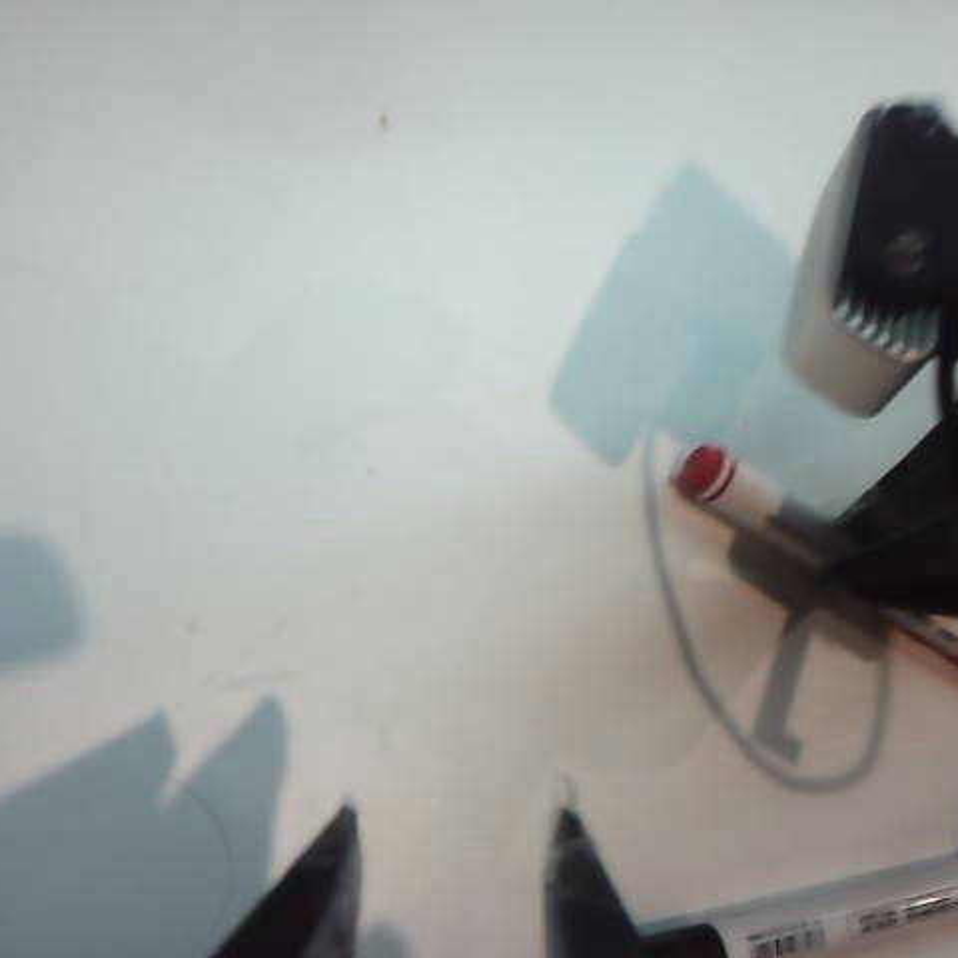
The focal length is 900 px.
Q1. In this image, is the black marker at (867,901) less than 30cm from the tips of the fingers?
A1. Yes.

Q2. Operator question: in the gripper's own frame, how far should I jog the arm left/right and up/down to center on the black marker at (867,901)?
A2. Right 9.5cm and down 13.8cm.

